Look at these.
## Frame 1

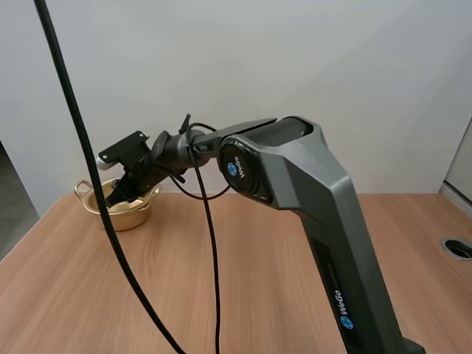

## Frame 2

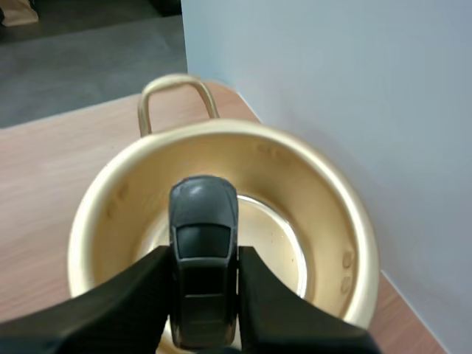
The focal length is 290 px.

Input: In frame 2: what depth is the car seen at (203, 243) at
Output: Around 99 millimetres.
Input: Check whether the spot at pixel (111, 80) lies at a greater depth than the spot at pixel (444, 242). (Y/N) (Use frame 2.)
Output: Y
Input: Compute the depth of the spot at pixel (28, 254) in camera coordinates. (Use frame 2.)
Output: Somewhere near 204 millimetres.
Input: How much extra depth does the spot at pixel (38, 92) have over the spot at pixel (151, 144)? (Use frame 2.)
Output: 1143 millimetres more distance.
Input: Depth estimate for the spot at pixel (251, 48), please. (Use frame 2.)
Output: Looks like 275 millimetres.
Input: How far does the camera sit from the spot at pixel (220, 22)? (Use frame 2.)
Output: 309 millimetres from the camera.
